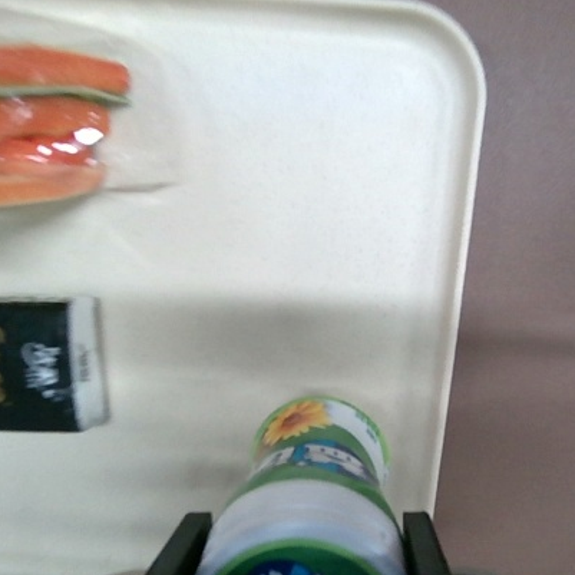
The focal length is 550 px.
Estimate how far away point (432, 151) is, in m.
0.22
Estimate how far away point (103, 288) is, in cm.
23.4
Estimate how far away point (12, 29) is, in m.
0.21
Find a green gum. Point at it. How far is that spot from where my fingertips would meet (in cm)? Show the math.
Where the fingertips would meet: pixel (311, 533), depth ≈ 15.5 cm
Green gum: pixel (306, 574), depth ≈ 12.1 cm
Ahead = object depth − fingertip depth = 12.1 − 15.5 = -3.4 cm
Right of the fingertips ≈ 0.1 cm
Down from the fingertips ≈ -0.2 cm
Straight-line distance = √(ahead² + right² + down²) = √((-3.4)² + 0.1² + (-0.2)²) = 3.4 cm
